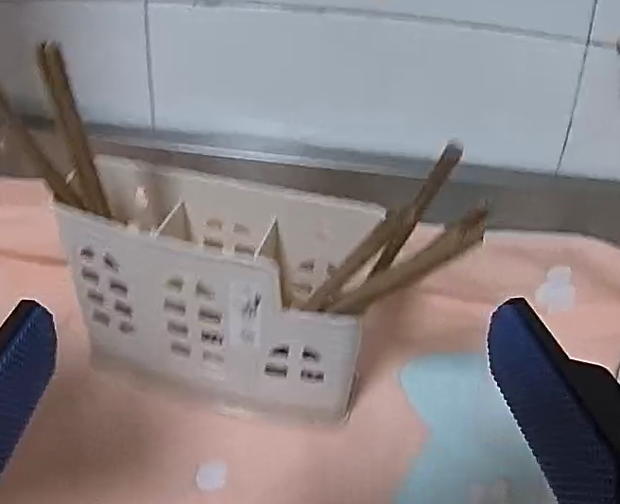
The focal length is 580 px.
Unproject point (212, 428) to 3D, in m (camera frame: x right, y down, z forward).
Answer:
(-0.063, 0.120, 0.374)

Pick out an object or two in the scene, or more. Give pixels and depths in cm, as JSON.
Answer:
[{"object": "utensil caddy", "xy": [218, 309], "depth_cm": 32.6}]

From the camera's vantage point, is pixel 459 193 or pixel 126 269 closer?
pixel 126 269

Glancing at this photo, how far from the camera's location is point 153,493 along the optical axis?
1.083ft

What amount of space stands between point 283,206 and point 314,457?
0.535 ft

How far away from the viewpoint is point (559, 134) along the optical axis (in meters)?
0.412

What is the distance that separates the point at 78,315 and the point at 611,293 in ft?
1.418

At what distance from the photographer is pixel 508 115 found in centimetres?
41.0

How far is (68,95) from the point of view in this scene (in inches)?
10.18

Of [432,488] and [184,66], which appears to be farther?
[184,66]

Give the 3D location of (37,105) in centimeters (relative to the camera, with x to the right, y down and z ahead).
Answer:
(-24.1, -12.3, 46.3)

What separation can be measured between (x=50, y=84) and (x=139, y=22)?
0.181m

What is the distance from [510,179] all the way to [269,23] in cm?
21.6

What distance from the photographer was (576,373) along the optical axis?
9.1 centimetres

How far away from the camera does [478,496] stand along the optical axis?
340 millimetres

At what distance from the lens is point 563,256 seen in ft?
1.431

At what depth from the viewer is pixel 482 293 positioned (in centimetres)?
46.5

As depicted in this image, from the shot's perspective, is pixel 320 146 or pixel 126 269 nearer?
pixel 126 269
